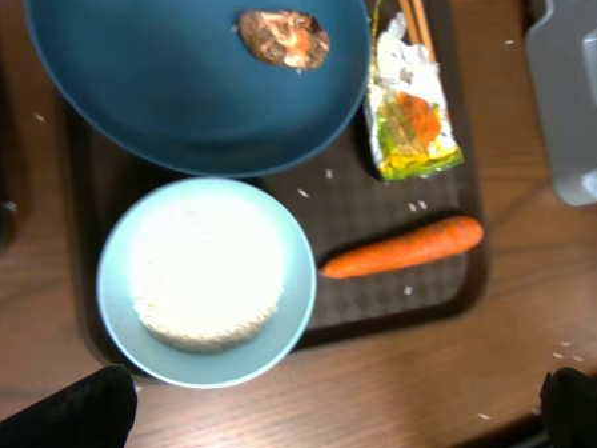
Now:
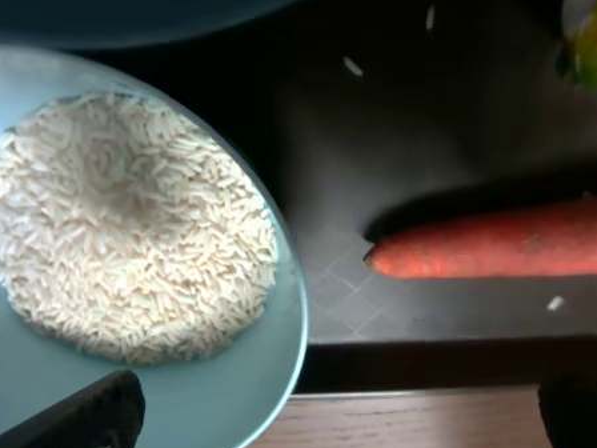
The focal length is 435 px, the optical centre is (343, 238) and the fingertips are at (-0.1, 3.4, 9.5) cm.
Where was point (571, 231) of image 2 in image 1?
[400, 243]
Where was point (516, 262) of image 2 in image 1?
[384, 259]
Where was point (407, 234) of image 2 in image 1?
[338, 256]
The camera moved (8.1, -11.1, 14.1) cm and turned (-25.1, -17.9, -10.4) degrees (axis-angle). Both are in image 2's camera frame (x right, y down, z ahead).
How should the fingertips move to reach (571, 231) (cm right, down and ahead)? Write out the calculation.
Same point in image 1: (400, 243)
Lens distortion: small
With the camera's turn undone = (400, 243) rotated by (25.1, 17.9, 10.4) degrees = (582, 57)
Shift in y = 57 − 231 = -174 px
Pixels from centre = 57 − 238 = -181 px
Depth = (focal length × move down − pixels from centre × move ahead) ÷ shift = (435 × (-11.1) − (-181) × 14.1) ÷ (-174) = (-4828.5 − (-2552.1)) ÷ (-174) = -2276.4 ÷ (-174) = 13.1 cm
Right of the camera = (x − centre x) × depth ÷ focal length = (571 − 343) × 13.1 ÷ 435 = 6.9 cm
Down from the camera = (y − centre y) × depth ÷ focal length = (231 − 238) × 13.1 ÷ 435 = -0.2 cm
From the fingertips = (right, down, depth) − fingertips = (6.9, -0.2, 13.1) − (-0.1, 3.4, 9.5) = (7.0, -3.6, 3.6) cm
Would closing now pinch that exact spot? no
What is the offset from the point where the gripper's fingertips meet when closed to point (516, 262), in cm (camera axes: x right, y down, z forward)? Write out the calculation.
Same point in image 1: (384, 259)
Lens distortion: small
With the camera's turn undone = (384, 259) rotated by (25.1, 17.9, 10.4) degrees = (555, 74)
Shift in y = 74 − 262 = -188 px
Pixels from centre = 74 − 238 = -164 px
Depth = (focal length × move down − pixels from centre × move ahead) ÷ shift = (435 × (-11.1) − (-164) × 14.1) ÷ (-188) = (-4828.5 − (-2312.4)) ÷ (-188) = -2516.1 ÷ (-188) = 13.4 cm
Right of the camera = (x − centre x) × depth ÷ focal length = (516 − 343) × 13.4 ÷ 435 = 5.3 cm
Down from the camera = (y − centre y) × depth ÷ focal length = (262 − 238) × 13.4 ÷ 435 = 0.7 cm
From the fingertips = (right, down, depth) − fingertips = (5.3, 0.7, 13.4) − (-0.1, 3.4, 9.5) = (5.4, -2.7, 3.9) cm
Would closing now pinch that exact spot? no
